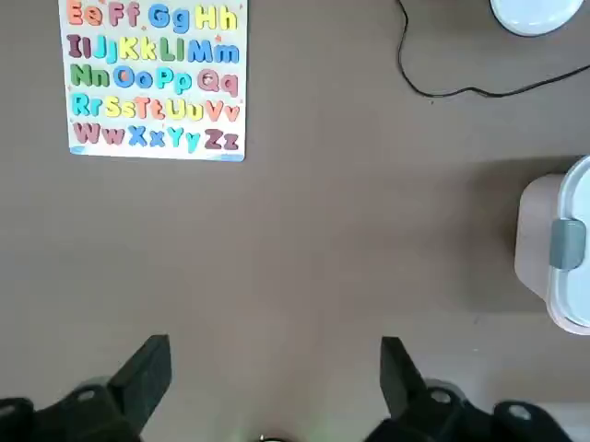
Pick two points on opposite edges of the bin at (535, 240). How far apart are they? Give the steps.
Actual span ≈ 21.7 cm
Edge pixels: (551, 174), (551, 319)
Span in the image = 319 − 174 = 145 px
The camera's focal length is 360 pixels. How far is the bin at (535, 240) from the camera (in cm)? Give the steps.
Depth = focal length × actual span ÷ span in the image = 360 × 21.7 ÷ 145 = 53.9 cm
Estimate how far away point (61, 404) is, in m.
0.095
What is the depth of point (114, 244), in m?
0.641
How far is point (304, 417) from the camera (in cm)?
70.6
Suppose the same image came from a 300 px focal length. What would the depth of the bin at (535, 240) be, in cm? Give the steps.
Depth = focal length × actual span ÷ span in the image = 300 × 21.7 ÷ 145 = 44.9 cm
